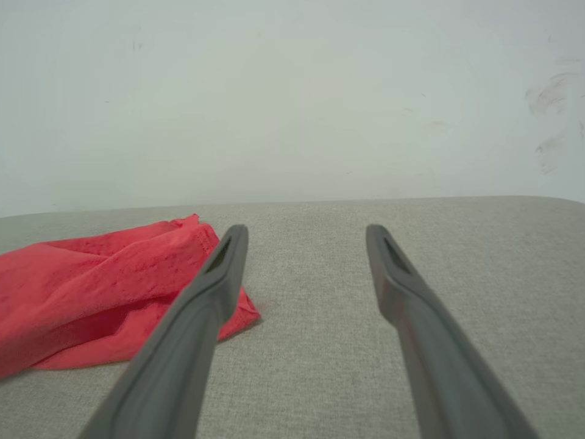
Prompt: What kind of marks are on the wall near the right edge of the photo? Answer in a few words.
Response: Faint brownish smudges

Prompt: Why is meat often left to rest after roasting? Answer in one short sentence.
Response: Resting helps the meat keep its juices when it is cut.

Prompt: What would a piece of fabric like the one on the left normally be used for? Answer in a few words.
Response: Probably wiping or covering things

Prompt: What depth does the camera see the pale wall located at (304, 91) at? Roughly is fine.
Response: 54 cm

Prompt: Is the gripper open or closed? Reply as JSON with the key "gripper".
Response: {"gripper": "open"}

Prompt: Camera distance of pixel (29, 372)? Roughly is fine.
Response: 23 cm

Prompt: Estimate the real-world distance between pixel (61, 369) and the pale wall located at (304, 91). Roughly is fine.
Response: 51 cm

